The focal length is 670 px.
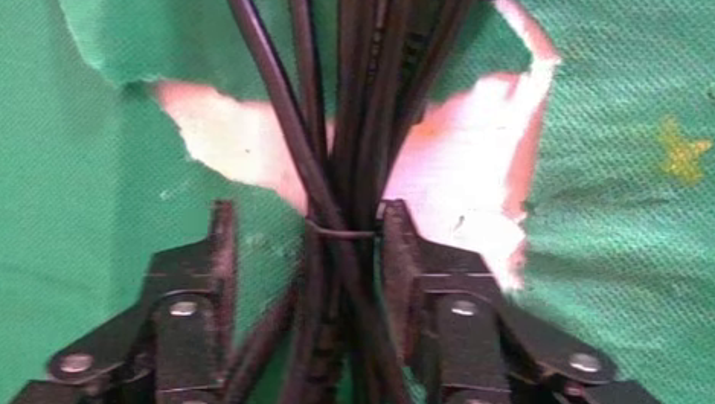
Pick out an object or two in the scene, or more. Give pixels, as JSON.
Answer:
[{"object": "power cord", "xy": [339, 73]}]

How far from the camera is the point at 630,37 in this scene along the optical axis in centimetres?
16.1

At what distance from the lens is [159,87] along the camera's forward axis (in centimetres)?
17.9

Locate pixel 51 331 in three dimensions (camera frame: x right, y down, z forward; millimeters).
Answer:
(-96, 41, 196)

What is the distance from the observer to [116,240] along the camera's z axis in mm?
189

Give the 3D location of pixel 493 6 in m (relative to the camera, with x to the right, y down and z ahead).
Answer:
(0.031, -0.046, 0.163)

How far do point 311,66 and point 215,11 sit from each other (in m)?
0.041

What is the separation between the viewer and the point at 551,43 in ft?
0.534

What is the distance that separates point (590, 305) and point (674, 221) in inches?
1.06

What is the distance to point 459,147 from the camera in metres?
0.168

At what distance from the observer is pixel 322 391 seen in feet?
0.519

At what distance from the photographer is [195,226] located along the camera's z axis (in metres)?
0.187

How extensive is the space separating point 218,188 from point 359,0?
0.237ft

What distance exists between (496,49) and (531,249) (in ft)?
0.160

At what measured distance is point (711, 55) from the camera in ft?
0.520
